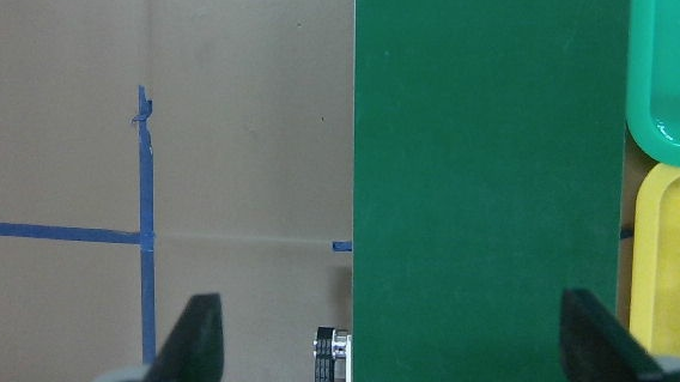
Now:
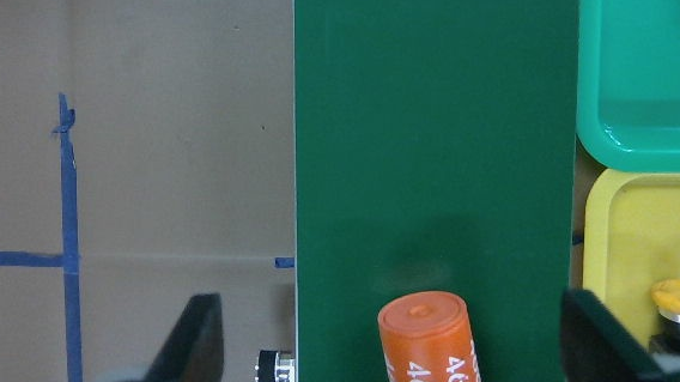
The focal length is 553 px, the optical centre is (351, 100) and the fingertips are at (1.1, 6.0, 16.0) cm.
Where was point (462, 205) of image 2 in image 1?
[512, 200]
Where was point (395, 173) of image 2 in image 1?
[447, 167]
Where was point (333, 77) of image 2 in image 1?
[389, 74]
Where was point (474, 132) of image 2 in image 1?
[524, 130]
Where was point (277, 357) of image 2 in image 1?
[334, 334]
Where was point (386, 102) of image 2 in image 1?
[439, 100]
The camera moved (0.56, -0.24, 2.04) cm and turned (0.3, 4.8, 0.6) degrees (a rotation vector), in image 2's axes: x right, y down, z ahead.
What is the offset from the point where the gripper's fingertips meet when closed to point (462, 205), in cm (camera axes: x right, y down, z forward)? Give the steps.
Same point in image 1: (512, 200)
Lens distortion: small
Without the rotation = (512, 200) rotated by (-0.3, -4.8, -0.6) degrees = (464, 199)
Disparity in y = 199 - 205 = -6 px, too small to triangulate
Depth by eye: about 29.4 cm
Right of the camera = (x - centre x) * depth / focal length = (462 - 351) * 29.4 / 553 = 5.9 cm
Down from the camera = (y - centre y) * depth / focal length = (205 - 100) * 29.4 / 553 = 5.6 cm
Offset = (right, down, depth) - fingertips = (5.9, 5.6, 29.4) - (1.1, 6.0, 16.0) = (4.8, -0.4, 13.4) cm
Is that point where the fingertips would close? no
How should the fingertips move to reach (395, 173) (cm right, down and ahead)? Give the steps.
Same point in image 1: (447, 167)
Lens distortion: small, but the parallax is too slight for a reliable depth
Depth by eye: about 29.3 cm
Right of the camera = (x - centre x) * depth / focal length = (395 - 351) * 29.3 / 553 = 2.3 cm
Down from the camera = (y - centre y) * depth / focal length = (173 - 100) * 29.3 / 553 = 3.9 cm
Offset = (right, down, depth) - fingertips = (2.3, 3.9, 29.3) - (1.1, 6.0, 16.0) = (1.2, -2.1, 13.3) cm
Is that point where the fingertips would close? no
